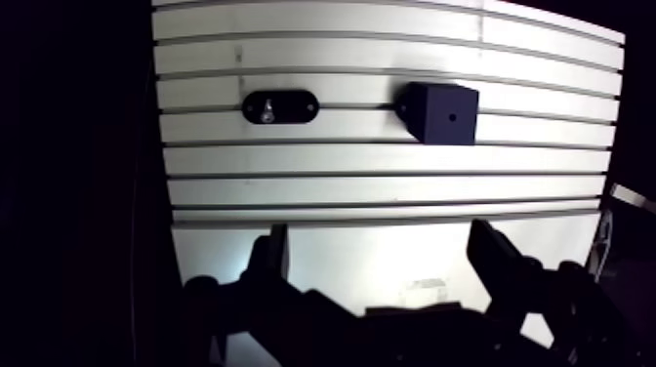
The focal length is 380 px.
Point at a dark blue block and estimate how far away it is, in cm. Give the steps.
Pixel: (445, 111)
Edge pixels: (432, 145), (437, 83)
Size in the image = √((437 - 432)² + (145 - 83)²) = 62 px
Real size ≈ 7.9 cm
Depth = focal length × real size / size in the image = 380 × 7.9 / 62 = 48.4 cm
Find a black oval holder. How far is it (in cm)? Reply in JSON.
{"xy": [281, 106], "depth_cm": 49.2}
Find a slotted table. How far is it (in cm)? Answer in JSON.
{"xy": [390, 190], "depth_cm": 56.1}
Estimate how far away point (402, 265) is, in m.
0.60
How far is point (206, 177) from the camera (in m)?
0.54
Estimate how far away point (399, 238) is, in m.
0.58
